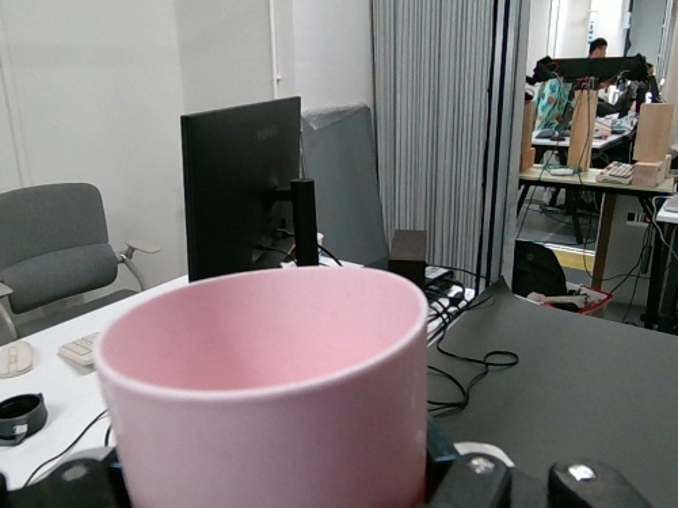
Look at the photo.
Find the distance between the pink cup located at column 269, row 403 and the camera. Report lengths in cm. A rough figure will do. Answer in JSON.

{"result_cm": 8}

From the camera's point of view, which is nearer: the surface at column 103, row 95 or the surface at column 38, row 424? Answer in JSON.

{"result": "surface at column 38, row 424"}

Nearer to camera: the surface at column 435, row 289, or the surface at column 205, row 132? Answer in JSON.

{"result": "surface at column 205, row 132"}

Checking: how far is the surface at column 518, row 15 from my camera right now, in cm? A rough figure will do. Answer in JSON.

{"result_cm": 104}

